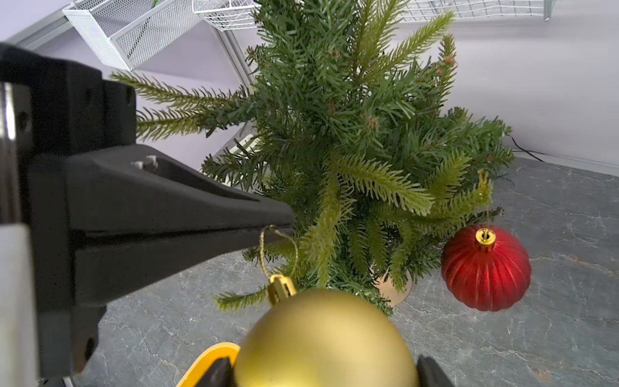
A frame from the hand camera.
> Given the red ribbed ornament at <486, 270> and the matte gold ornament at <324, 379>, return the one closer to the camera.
the matte gold ornament
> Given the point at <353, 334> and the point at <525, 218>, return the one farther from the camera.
the point at <525, 218>
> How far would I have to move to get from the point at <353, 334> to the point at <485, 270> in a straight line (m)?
0.154 m
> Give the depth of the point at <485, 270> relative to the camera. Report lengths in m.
0.192 m
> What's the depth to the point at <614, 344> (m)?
0.315 m
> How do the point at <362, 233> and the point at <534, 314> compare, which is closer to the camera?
the point at <362, 233>
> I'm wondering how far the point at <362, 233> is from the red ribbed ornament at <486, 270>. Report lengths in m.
0.124 m
